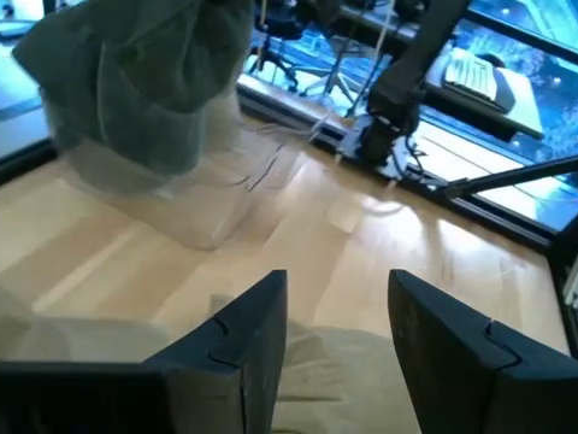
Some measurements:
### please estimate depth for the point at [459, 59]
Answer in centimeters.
124.4 cm.

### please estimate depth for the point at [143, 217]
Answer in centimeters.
46.8 cm.

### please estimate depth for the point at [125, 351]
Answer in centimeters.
32.7 cm.

